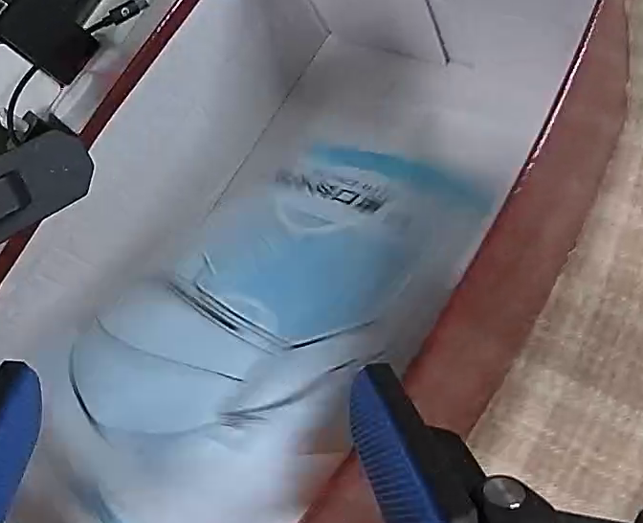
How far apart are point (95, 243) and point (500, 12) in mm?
215

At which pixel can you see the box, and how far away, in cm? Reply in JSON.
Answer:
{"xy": [584, 167], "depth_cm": 19.7}

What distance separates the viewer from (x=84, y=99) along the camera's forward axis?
0.323m

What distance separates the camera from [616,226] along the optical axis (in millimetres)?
231

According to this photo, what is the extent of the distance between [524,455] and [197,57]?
0.228 metres

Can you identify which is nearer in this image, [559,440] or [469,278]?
[469,278]

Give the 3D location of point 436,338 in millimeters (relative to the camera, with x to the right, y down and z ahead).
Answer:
(29, 19, 143)

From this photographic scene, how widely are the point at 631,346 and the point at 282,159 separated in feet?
0.653

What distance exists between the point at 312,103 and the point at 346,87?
22 mm

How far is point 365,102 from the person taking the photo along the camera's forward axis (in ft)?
1.008

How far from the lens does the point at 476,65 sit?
28.1cm

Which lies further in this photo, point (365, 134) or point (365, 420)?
point (365, 134)

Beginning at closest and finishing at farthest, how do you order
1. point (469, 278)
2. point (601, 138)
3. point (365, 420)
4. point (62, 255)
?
point (365, 420) → point (469, 278) → point (601, 138) → point (62, 255)

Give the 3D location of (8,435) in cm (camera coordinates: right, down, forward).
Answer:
(-5.3, 3.2, 9.0)

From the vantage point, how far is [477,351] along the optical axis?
0.177m

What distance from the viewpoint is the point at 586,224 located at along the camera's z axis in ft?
0.777

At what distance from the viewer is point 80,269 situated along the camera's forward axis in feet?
0.878

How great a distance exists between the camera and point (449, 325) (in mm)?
145
